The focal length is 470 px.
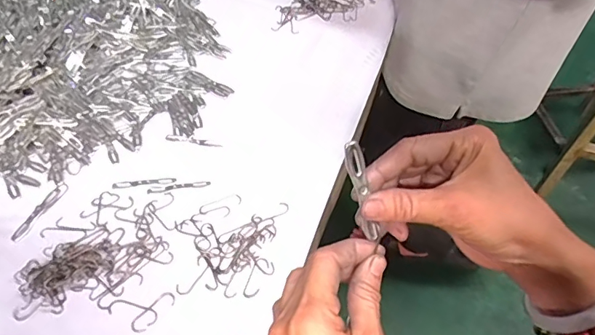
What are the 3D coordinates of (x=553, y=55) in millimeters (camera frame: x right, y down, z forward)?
(372, -162, 688)

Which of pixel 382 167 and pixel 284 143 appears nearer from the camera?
pixel 382 167

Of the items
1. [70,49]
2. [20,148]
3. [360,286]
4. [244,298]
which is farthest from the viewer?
[70,49]

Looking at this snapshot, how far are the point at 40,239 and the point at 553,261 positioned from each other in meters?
0.463

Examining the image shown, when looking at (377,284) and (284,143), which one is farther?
(284,143)

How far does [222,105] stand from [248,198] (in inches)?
5.76

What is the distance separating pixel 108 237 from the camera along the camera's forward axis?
1.609 ft

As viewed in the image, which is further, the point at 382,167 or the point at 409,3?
the point at 409,3

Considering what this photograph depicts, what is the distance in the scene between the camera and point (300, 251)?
48.4 cm

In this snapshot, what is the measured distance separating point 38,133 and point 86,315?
0.774 feet

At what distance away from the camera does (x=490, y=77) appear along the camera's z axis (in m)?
0.695

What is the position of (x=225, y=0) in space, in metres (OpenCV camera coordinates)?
(-0.114, -0.266, 0.755)

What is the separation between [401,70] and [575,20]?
0.778 feet

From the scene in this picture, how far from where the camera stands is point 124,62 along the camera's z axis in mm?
644

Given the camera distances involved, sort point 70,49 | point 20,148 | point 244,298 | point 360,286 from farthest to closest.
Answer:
point 70,49 → point 20,148 → point 244,298 → point 360,286

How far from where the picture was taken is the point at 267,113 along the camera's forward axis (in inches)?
24.13

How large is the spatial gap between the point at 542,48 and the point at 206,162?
50.0 centimetres

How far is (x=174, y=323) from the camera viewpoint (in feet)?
1.445

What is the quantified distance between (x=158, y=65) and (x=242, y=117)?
151mm

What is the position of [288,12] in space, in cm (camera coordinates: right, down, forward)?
(-1.4, -24.2, 73.8)

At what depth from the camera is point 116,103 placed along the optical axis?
0.594 m

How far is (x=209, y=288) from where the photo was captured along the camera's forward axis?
0.463 metres

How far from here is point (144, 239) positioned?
1.610ft
